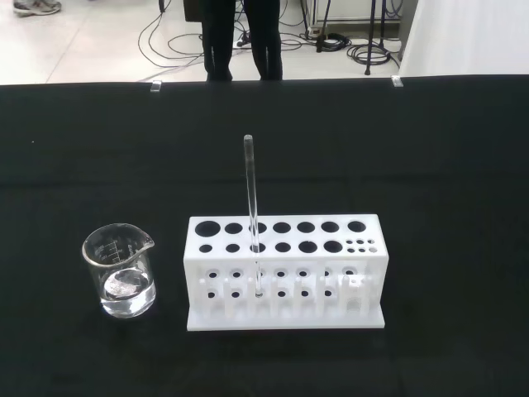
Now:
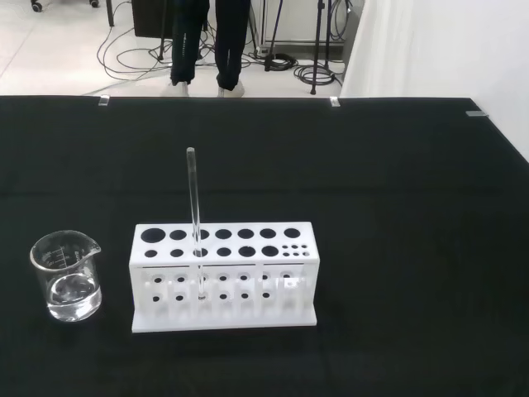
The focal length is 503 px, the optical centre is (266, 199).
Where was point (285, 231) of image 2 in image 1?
[349, 225]
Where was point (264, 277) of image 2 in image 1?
[326, 273]
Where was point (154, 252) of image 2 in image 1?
[209, 247]
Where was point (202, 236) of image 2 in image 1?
[260, 230]
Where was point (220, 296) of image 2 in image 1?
[278, 293]
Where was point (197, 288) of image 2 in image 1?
[254, 284]
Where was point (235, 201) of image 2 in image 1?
[291, 190]
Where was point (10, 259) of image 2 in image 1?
[64, 251]
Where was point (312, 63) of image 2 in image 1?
[366, 42]
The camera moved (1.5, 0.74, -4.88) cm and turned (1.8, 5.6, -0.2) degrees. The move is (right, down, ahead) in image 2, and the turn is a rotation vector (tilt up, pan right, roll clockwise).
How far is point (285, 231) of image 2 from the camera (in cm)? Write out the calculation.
In image 1: (349, 225)
Lens distortion: small
With the camera's turn undone = (349, 225) rotated by (-1.8, -5.6, 0.2) degrees = (299, 241)
Shift in x = 299 - 285 = 14 px
Pixels from centre = 299 - 266 = 33 px
Depth = (focal length · move right - pixels from centre · move ahead) / shift = (503 · 1.5 - 33 · (-4.88)) / 14 = (754.5 - (-161.04)) / 14 = 915.54 / 14 = 65.4 cm
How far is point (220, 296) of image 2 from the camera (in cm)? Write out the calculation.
In image 1: (278, 293)
Lens distortion: small
With the camera's turn undone = (278, 293) rotated by (-1.8, -5.6, 0.2) degrees = (228, 310)
Shift in y = 310 - 296 = 14 px
Pixels from centre = 310 - 199 = 111 px
Depth = (focal length · move down - pixels from centre · move ahead) / shift = (503 · 0.74 - 111 · (-4.88)) / 14 = (372.22 - (-541.68)) / 14 = 913.9 / 14 = 65.3 cm
